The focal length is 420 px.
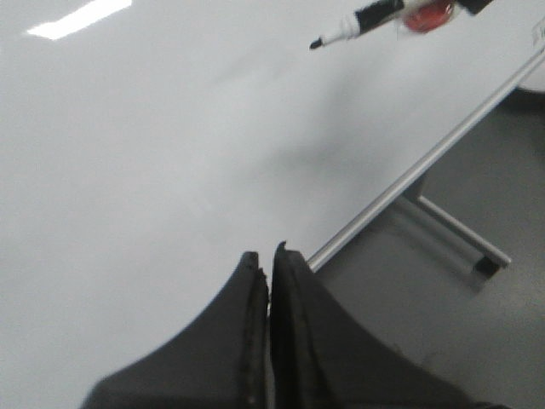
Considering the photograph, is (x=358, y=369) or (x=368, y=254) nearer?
(x=358, y=369)

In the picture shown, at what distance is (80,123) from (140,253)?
4.26 inches

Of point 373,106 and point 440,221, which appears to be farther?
point 440,221

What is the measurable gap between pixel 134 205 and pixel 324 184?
0.626ft

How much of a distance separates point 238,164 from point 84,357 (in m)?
0.193

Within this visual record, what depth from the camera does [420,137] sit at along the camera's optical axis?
1.621 ft

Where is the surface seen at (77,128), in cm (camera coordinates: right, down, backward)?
(-13.5, -3.9, -28.8)

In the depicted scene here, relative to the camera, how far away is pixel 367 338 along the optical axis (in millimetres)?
73

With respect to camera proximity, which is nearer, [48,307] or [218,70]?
[48,307]

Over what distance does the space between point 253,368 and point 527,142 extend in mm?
1736

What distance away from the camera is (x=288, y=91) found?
380mm

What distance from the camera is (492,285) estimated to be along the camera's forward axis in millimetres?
1226

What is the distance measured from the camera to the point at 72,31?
27.6 centimetres

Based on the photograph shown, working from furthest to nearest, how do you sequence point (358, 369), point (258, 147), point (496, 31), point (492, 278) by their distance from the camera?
point (492, 278) → point (496, 31) → point (258, 147) → point (358, 369)

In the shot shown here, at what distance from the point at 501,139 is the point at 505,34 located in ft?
3.688

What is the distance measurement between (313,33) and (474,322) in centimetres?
106.5

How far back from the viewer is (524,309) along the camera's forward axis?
46.43 inches

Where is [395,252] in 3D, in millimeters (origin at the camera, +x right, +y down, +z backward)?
(379, 208, -1298)

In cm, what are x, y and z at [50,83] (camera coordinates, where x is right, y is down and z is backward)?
(-14.5, -6.7, -27.4)

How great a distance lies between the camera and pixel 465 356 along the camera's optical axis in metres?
1.100

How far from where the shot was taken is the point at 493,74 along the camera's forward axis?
0.550 m

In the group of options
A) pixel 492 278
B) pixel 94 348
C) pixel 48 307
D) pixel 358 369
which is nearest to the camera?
pixel 358 369

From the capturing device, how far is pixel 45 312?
298 millimetres
